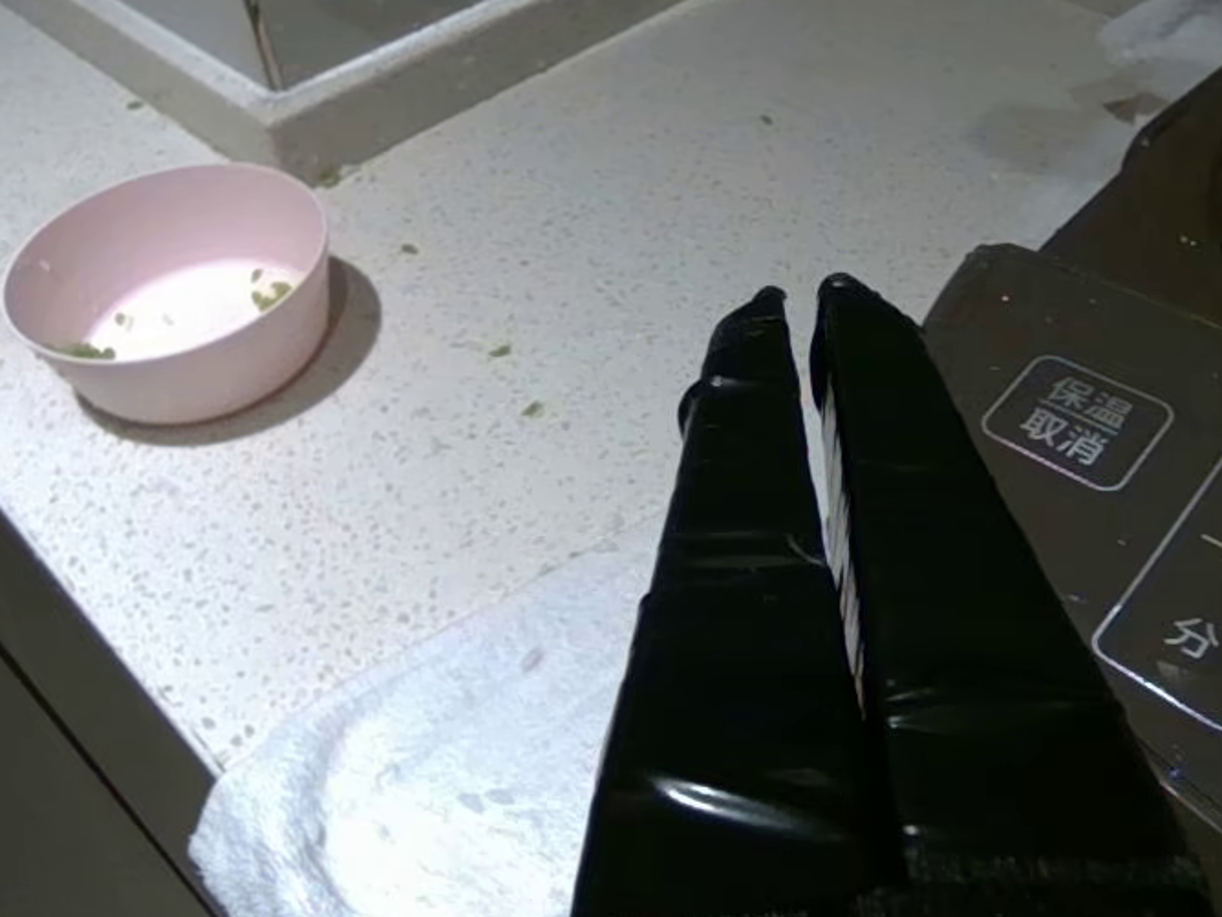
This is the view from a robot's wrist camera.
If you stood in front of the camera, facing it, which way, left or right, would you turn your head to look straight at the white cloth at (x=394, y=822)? right
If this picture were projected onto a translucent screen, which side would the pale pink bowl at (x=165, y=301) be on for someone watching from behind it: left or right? right
